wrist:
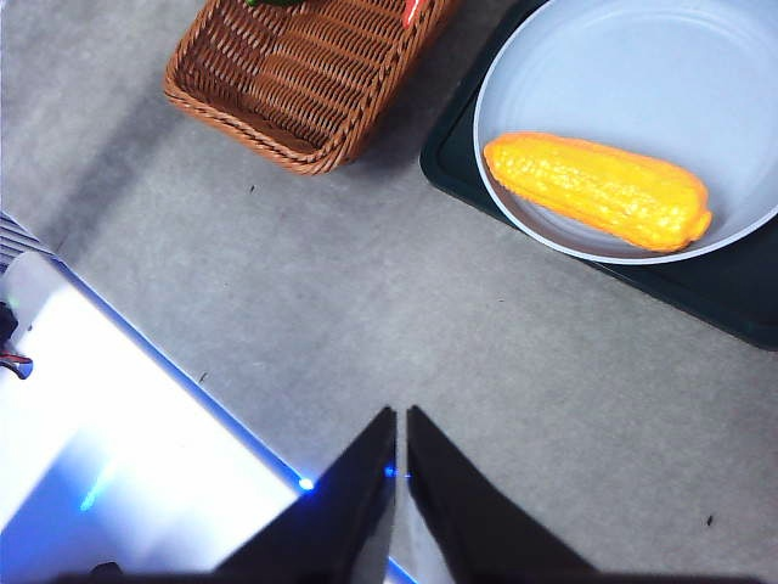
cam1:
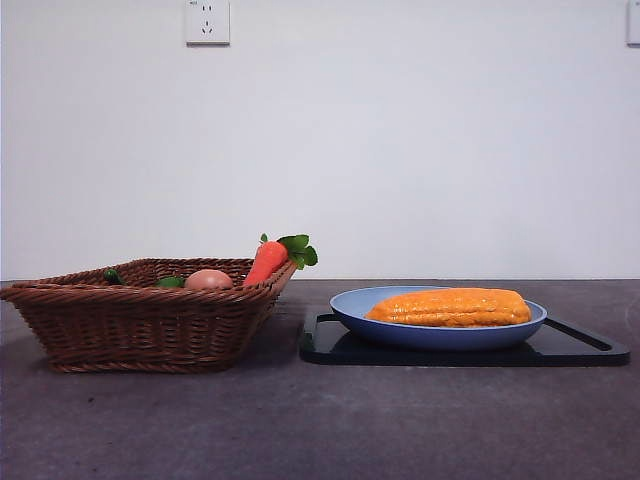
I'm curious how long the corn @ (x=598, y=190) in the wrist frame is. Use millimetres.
137
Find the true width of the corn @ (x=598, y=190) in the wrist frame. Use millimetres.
46
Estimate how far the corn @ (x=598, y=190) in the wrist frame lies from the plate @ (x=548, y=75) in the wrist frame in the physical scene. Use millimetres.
116
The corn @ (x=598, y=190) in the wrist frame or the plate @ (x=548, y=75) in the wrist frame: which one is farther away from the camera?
plate
